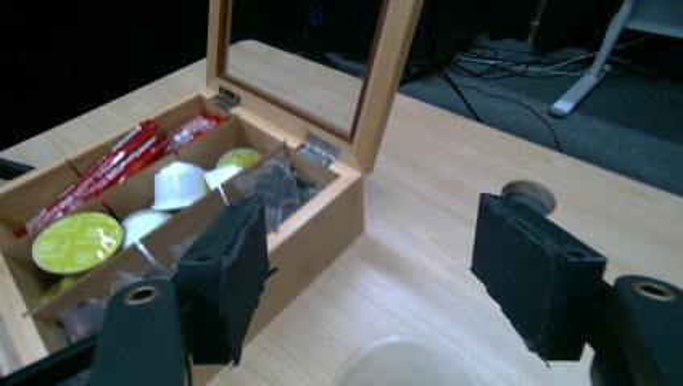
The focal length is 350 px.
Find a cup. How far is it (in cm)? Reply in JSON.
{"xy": [179, 179], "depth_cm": 28.5}
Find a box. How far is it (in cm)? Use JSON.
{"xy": [305, 123], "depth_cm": 30.2}
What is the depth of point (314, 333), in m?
0.26
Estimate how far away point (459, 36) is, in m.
1.75
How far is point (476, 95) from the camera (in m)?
1.61
